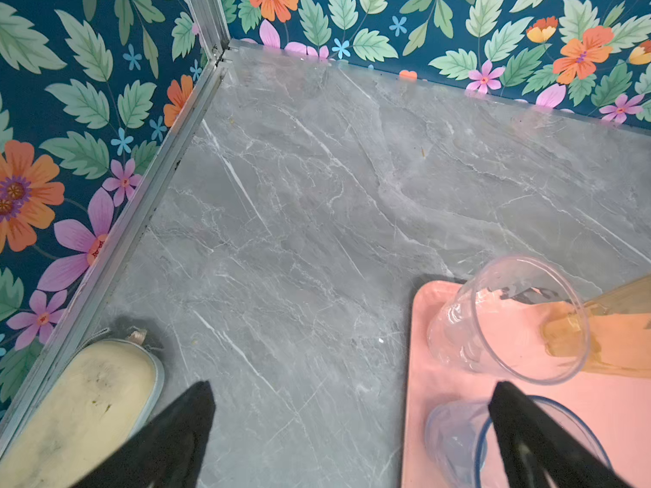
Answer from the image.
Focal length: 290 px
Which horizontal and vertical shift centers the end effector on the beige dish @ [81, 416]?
0.218 m to the left and 0.135 m down
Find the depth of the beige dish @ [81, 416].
0.227 m
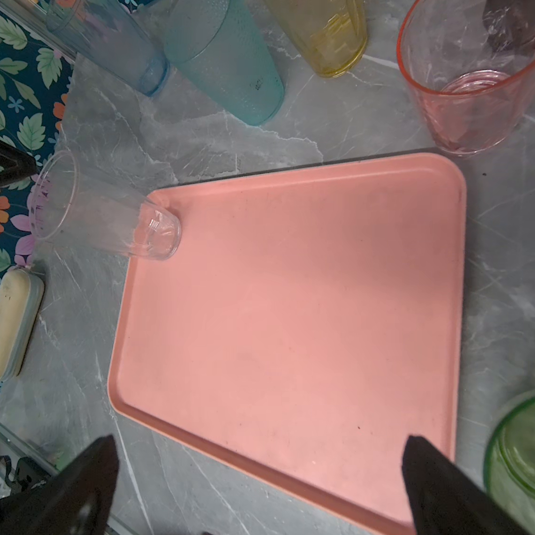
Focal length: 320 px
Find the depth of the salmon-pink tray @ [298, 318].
0.296 m
